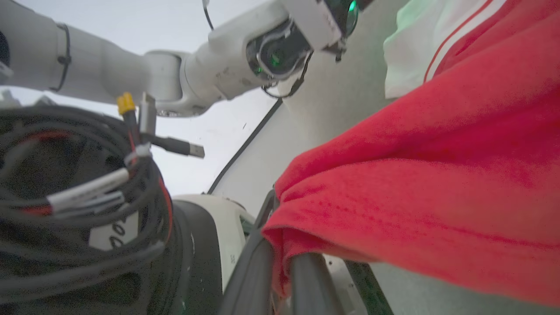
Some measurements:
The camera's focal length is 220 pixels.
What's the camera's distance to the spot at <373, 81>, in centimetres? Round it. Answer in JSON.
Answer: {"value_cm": 25}
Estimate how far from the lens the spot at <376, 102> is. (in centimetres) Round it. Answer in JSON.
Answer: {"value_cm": 24}
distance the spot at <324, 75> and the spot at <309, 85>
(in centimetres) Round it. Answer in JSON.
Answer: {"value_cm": 3}
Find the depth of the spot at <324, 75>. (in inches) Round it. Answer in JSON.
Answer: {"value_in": 13}
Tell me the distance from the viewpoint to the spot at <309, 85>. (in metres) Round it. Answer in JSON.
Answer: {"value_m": 0.36}
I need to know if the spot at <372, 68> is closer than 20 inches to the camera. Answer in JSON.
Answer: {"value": true}
